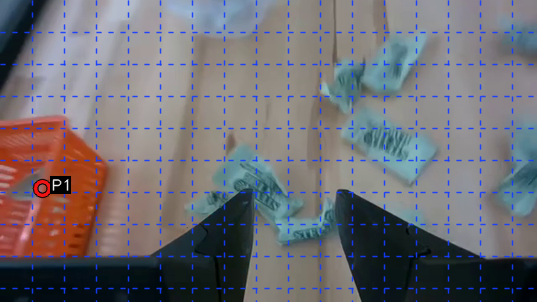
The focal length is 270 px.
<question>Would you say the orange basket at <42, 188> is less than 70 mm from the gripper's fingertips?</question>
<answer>No.</answer>
